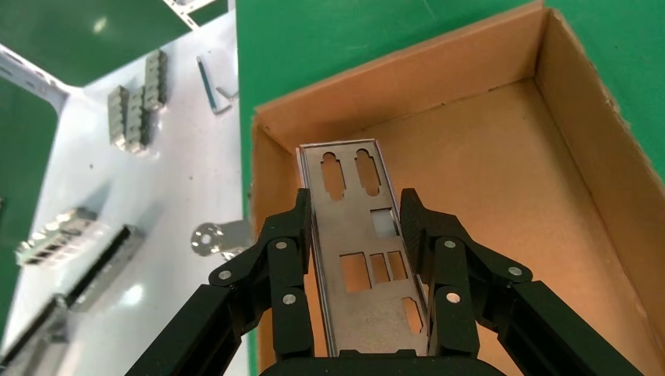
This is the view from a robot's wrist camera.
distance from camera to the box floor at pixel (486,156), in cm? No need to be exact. Roughly 21 centimetres from the viewpoint.
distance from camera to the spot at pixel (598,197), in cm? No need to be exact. Roughly 18 centimetres from the viewpoint.
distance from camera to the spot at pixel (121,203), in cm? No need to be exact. Roughly 50 centimetres from the viewpoint.
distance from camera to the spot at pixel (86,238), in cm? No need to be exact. Roughly 50 centimetres from the viewpoint.
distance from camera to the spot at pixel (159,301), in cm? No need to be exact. Roughly 40 centimetres from the viewpoint.
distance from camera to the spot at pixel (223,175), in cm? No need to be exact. Roughly 44 centimetres from the viewpoint.
